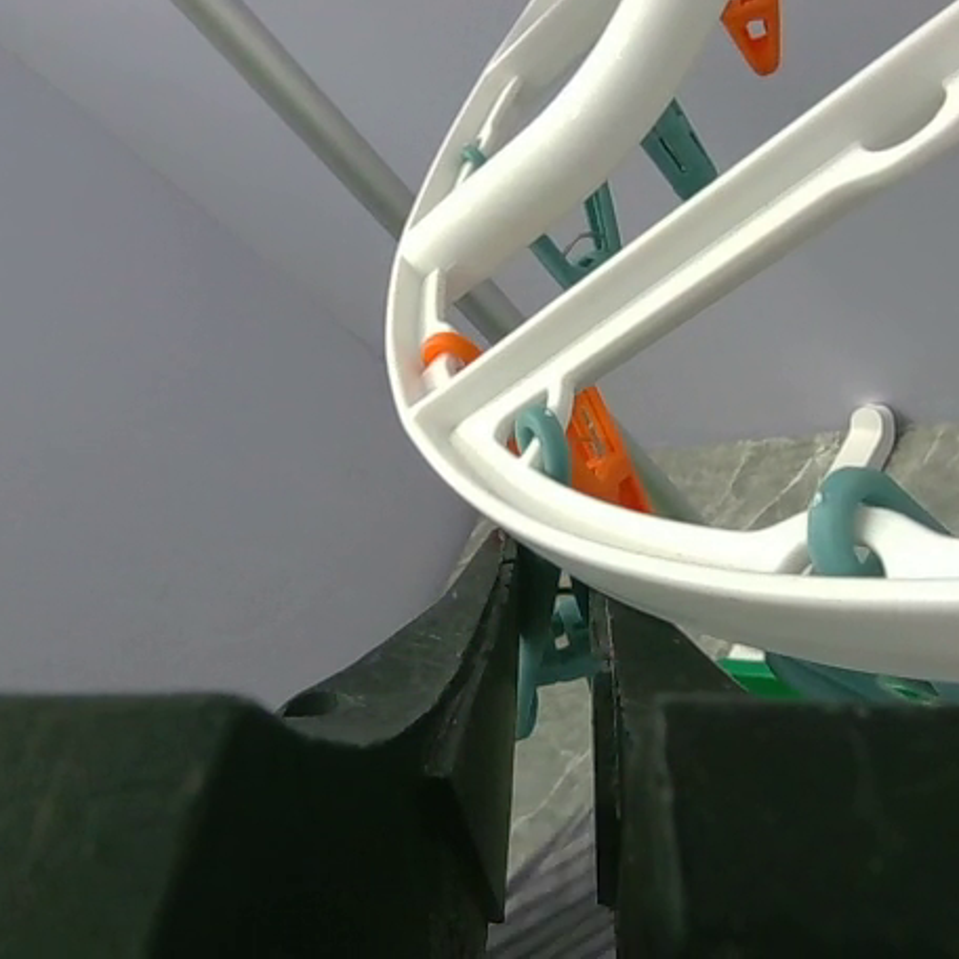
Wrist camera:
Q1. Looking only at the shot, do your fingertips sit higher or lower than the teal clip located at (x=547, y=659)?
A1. Higher

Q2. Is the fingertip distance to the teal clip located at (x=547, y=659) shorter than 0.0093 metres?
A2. No

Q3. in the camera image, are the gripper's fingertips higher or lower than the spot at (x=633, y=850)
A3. Higher

